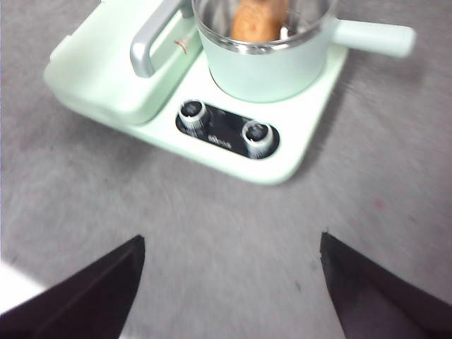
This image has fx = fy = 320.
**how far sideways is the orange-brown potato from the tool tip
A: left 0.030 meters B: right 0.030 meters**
B

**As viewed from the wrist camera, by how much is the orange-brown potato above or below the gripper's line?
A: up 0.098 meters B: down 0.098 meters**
A

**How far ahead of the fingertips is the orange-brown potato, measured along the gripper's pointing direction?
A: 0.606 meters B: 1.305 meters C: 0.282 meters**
C

